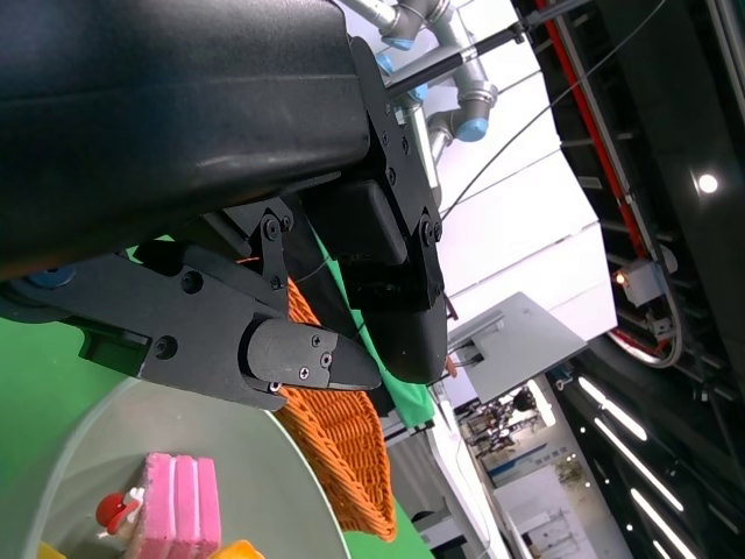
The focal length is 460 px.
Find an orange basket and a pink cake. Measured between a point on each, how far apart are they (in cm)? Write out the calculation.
Orange basket: pixel (334, 425), depth ≈ 50.6 cm
Pink cake: pixel (175, 524), depth ≈ 18.4 cm
Gap across the image ≈ 7.0 cm
Depth gap = 50.6 - 18.4 = 32.2 cm
Distance = √(gap across the image² + depth gap²) = √(7.0² + 32.2²) = 33.0 cm
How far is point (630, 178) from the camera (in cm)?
419.3
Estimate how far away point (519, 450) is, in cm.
556.0
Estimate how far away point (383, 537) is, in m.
0.361
